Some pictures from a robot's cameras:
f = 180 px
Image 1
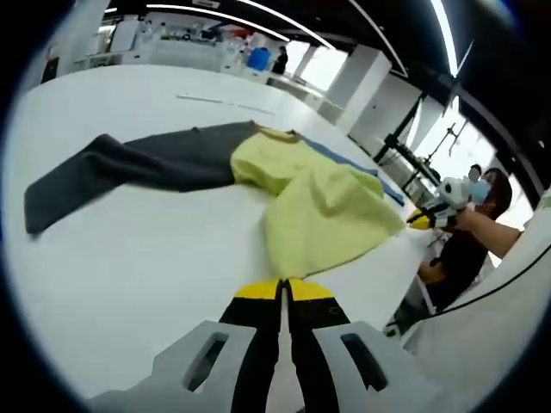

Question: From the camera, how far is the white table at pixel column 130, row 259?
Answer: 0.107m

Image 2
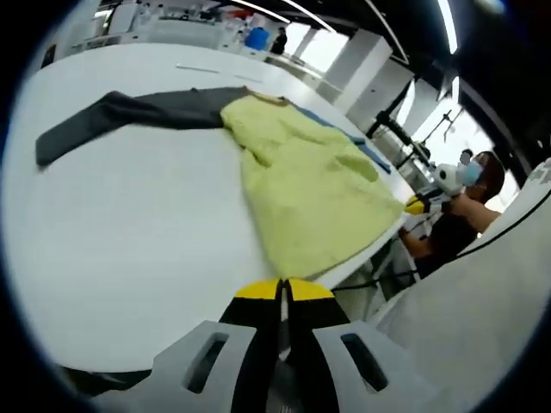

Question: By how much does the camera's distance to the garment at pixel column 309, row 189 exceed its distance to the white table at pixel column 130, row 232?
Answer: 0.123m

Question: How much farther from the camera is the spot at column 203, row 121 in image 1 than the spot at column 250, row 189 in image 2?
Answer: 0.121m

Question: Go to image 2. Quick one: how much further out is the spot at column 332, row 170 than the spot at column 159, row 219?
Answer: 0.158m

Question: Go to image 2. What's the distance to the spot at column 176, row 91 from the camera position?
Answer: 0.246m

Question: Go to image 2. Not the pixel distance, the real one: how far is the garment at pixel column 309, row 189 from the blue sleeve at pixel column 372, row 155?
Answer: 0.422m

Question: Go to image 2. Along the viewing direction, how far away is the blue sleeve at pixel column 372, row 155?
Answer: 0.531m

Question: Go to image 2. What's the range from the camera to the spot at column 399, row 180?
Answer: 0.540m

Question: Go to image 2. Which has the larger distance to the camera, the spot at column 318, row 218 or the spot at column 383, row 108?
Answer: the spot at column 383, row 108

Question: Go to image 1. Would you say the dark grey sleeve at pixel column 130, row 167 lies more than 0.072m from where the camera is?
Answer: yes

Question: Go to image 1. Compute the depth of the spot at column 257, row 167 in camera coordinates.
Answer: 0.239m

